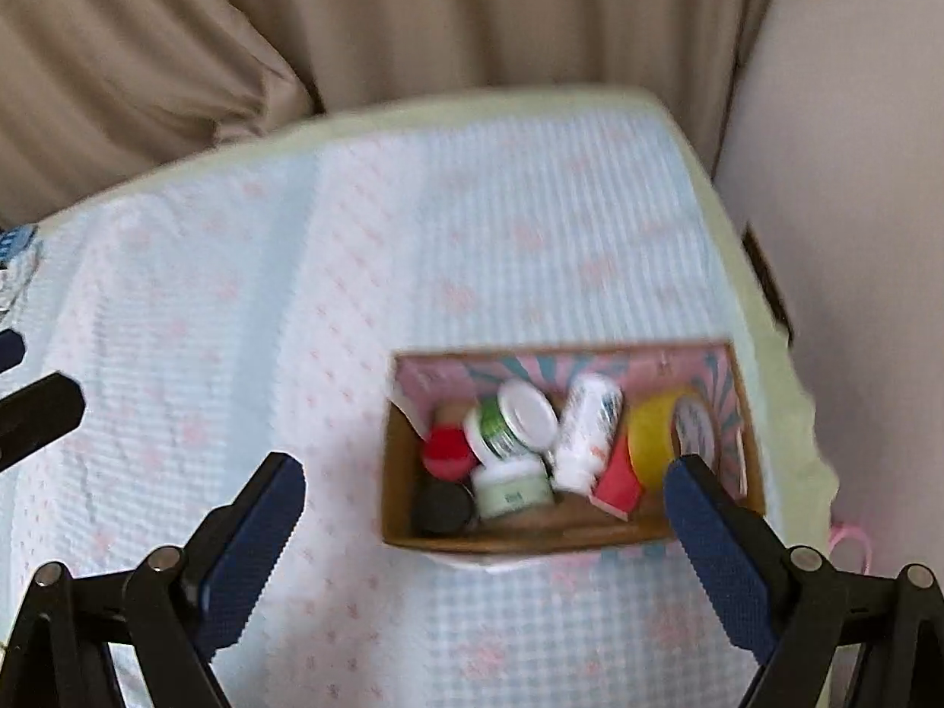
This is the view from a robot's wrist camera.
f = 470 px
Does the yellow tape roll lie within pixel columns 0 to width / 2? no
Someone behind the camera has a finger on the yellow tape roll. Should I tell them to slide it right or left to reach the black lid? left
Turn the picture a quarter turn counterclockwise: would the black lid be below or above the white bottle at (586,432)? below
